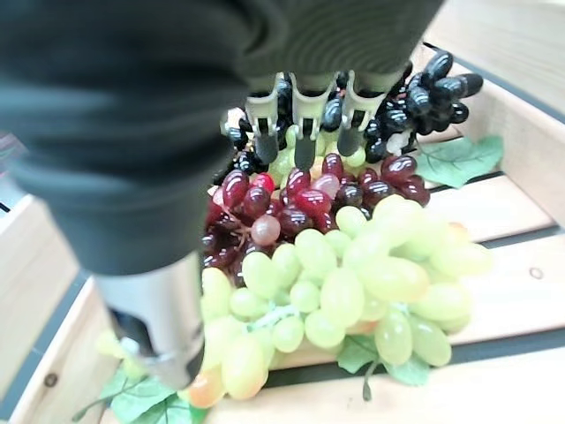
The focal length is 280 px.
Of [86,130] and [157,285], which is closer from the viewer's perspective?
[86,130]

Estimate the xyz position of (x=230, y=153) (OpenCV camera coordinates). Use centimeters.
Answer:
(-0.9, -1.7, 6.4)

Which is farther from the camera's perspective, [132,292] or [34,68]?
[132,292]

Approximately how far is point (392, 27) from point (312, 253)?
0.10 m

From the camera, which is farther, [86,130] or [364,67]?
[364,67]

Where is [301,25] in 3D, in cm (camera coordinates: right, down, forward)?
(0.7, -4.4, 6.1)

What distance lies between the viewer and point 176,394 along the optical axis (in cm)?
17.8

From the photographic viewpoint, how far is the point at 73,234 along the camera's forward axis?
5.9cm

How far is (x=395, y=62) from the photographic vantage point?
82 mm

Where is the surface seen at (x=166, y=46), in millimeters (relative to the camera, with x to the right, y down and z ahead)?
(-16, -28, 44)

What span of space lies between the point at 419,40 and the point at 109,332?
243 mm

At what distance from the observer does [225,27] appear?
0.155ft

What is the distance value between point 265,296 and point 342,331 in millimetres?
46

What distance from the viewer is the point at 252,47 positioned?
58 millimetres

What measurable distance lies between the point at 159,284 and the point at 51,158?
0.112 feet

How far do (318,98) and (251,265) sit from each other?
0.10 meters

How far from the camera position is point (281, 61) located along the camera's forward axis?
0.07 m

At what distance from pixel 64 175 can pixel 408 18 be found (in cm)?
8.3

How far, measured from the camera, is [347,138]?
16.1cm

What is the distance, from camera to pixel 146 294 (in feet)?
0.22

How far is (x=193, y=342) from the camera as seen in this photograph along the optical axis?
83mm
